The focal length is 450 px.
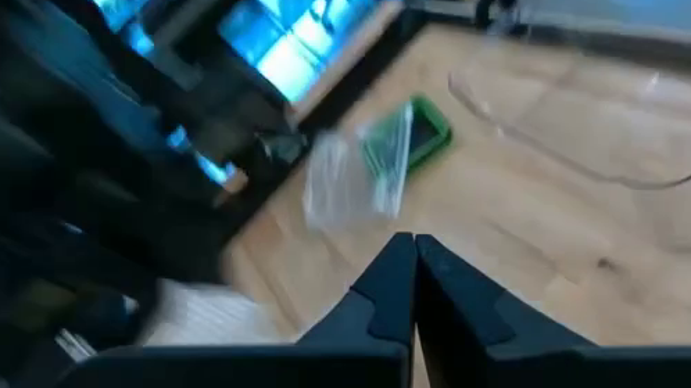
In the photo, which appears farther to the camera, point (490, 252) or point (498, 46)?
point (498, 46)

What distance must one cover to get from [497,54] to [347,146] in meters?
0.244

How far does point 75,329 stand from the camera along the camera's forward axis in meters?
0.686

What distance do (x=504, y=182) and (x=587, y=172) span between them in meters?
0.083

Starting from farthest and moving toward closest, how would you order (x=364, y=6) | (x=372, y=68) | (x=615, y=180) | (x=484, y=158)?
(x=364, y=6) → (x=372, y=68) → (x=484, y=158) → (x=615, y=180)

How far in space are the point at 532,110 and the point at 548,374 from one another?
0.504 metres

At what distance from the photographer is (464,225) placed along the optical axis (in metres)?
0.465

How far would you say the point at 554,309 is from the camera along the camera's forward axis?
361mm

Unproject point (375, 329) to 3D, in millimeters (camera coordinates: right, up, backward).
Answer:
(4, -19, -63)

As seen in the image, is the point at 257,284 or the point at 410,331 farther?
the point at 257,284

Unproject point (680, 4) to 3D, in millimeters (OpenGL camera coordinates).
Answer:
(1163, 658, -1450)

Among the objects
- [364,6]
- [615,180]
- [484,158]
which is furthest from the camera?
[364,6]

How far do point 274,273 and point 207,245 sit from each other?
1.319ft

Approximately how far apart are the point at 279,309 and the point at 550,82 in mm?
428

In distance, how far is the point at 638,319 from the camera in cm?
31.7

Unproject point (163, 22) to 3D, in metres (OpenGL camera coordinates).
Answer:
(-0.419, 0.395, -1.037)

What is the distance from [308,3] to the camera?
2963 mm

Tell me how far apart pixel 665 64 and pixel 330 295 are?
1.410ft

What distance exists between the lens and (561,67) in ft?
1.648

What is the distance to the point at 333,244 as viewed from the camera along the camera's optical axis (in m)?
0.580

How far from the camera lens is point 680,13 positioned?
143.2 centimetres

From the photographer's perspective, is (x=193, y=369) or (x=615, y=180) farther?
(x=615, y=180)

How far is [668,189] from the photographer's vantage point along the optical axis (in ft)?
1.158
